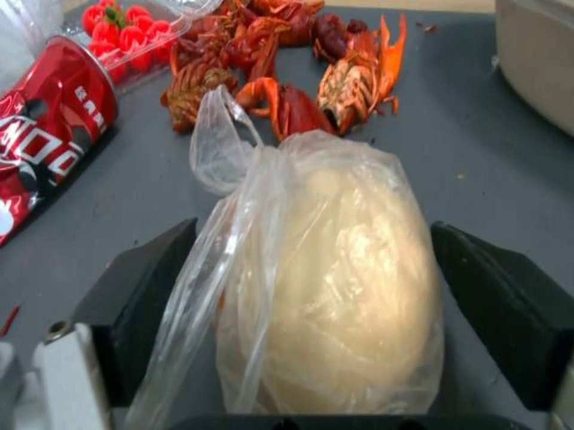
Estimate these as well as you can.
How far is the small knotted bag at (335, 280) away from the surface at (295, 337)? 0.016 meters
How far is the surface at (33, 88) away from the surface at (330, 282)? 0.205 meters
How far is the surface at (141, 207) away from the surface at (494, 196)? 0.200 meters
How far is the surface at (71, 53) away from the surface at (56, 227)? 0.090 meters
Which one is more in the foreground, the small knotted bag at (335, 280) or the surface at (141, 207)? the small knotted bag at (335, 280)
